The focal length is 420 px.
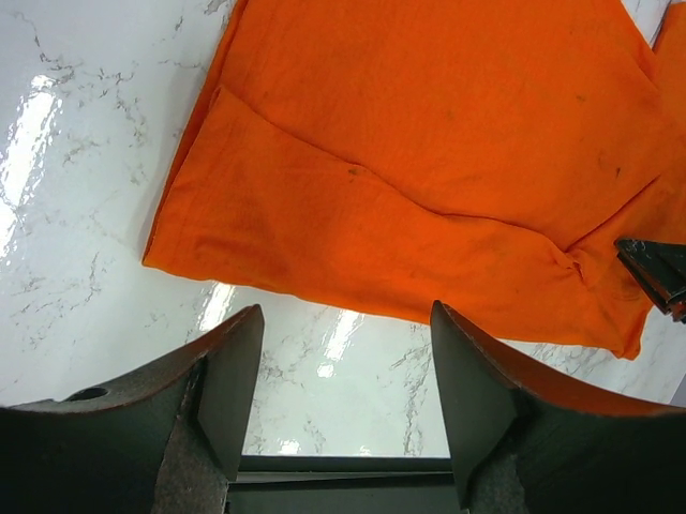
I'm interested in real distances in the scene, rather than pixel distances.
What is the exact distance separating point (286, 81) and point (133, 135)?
0.299 ft

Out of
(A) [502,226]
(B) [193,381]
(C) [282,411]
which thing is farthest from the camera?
(A) [502,226]

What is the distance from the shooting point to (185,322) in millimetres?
267

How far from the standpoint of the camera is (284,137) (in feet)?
0.844

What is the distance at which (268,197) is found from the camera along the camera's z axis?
0.860 ft

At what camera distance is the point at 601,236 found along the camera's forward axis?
1.471ft

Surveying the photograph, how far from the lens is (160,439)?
0.068 metres

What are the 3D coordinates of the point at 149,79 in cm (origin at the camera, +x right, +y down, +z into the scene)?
(-10.4, -9.4, 21.7)

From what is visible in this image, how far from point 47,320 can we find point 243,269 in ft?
0.359

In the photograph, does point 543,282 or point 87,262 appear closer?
point 87,262

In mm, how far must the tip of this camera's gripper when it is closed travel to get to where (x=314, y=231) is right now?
142

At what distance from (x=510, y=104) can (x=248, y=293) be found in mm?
254

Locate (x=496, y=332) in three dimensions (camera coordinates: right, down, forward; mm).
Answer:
(146, 73, 415)

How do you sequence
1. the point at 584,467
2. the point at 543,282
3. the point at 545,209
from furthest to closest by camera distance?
the point at 543,282 → the point at 545,209 → the point at 584,467

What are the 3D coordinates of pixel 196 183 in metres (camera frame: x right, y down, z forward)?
(-0.085, -0.042, 0.234)

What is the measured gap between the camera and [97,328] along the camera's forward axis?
0.242 m

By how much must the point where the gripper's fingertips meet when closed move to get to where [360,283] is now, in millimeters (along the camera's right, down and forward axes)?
(10, 0, 166)

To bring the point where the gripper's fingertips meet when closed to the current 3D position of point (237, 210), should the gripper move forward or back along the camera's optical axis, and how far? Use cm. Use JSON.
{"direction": "forward", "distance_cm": 10.4}

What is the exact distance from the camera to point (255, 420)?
12.43 inches

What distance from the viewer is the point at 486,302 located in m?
0.394

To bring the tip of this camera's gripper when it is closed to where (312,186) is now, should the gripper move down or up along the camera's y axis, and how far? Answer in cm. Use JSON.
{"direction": "up", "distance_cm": 6.6}

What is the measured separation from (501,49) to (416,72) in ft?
0.266

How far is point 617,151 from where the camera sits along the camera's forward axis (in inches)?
16.78

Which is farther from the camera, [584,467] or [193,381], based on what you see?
[193,381]

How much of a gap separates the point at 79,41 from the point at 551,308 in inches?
17.91

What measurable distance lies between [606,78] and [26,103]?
1.451ft

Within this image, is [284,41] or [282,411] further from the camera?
[282,411]
